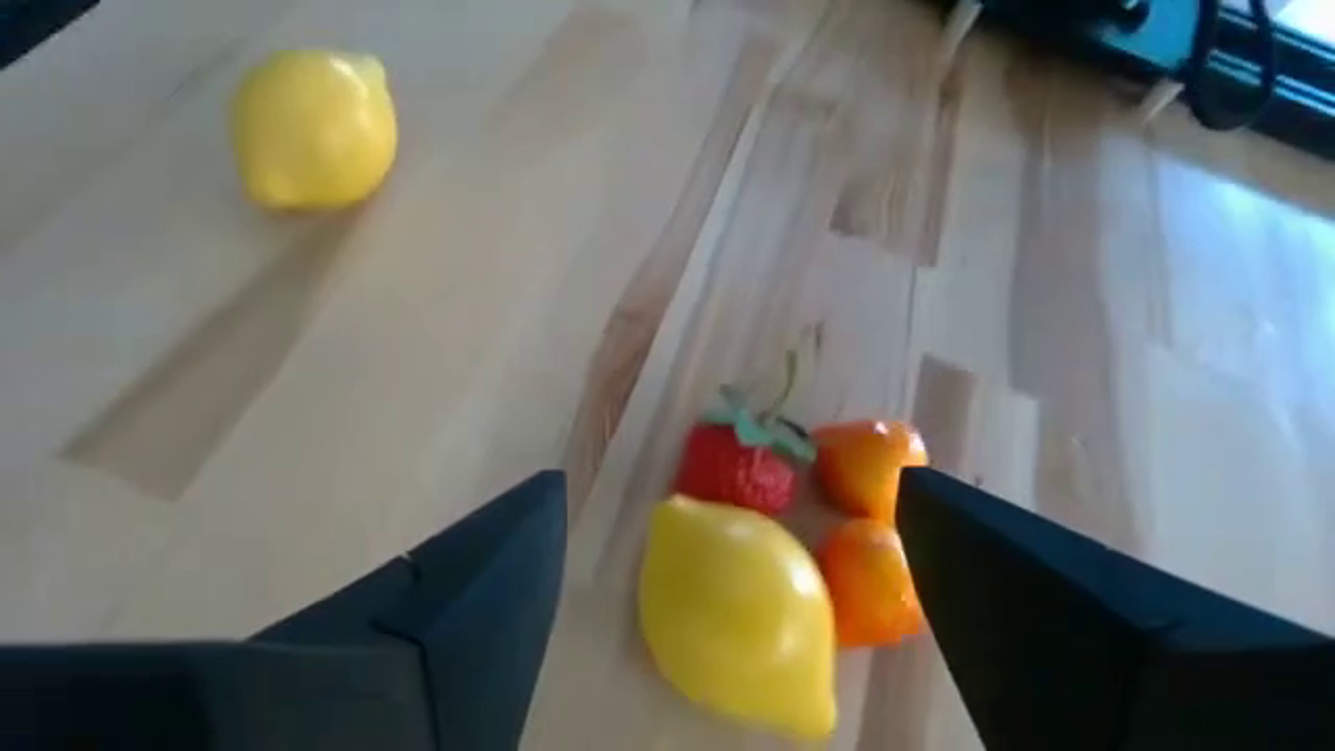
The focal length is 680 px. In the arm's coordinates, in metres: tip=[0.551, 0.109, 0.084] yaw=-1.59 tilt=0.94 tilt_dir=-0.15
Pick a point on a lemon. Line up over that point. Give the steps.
Lemon: at (735, 601)
Spot straight below the gripper: (691, 572)
Error right in the image ≈ 0.010 m
Error up in the image ≈ -0.006 m
Image right, in the arm's axes = (cos(yaw), sin(yaw)) = (cos(-1.59), sin(-1.59)) = (-0.019, -1.000)
Image up, in the arm's axes = (-sin(yaw), cos(yaw)) = (1.000, -0.019)
Move = error right × image right + error up × image up = 0.010 × (-0.019, -1.000) + (-0.006) × (1.000, -0.019) = (-0.006, -0.010) m
New position = tip + move = (0.551, 0.109) + (-0.006, -0.010) = (0.545, 0.099) m
Distance to move = √((-0.006)² + (-0.010)²) = 0.012 m
Lined up already (within 0.02 m)? 0.012 < 0.02, so yes
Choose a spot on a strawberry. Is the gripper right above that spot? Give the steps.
Strawberry: at (737, 462)
Spot straight below the gripper: (691, 572)
Error right in the image ≈ 0.013 m
Error up in the image ≈ 0.031 m
Image right, in the arm's axes = (cos(yaw), sin(yaw)) = (cos(-1.59), sin(-1.59)) = (-0.019, -1.000)
Image up, in the arm's axes = (-sin(yaw), cos(yaw)) = (1.000, -0.019)
Move = error right × image right + error up × image up = 0.013 × (-0.019, -1.000) + 0.031 × (1.000, -0.019) = (0.031, -0.014) m
New position = tip + move = (0.551, 0.109) + (0.031, -0.014) = (0.582, 0.095) m
Distance to move = √(0.031² + (-0.014)²) = 0.034 m
Lined up (within 0.02 m)? 0.034 ≥ 0.02, so no
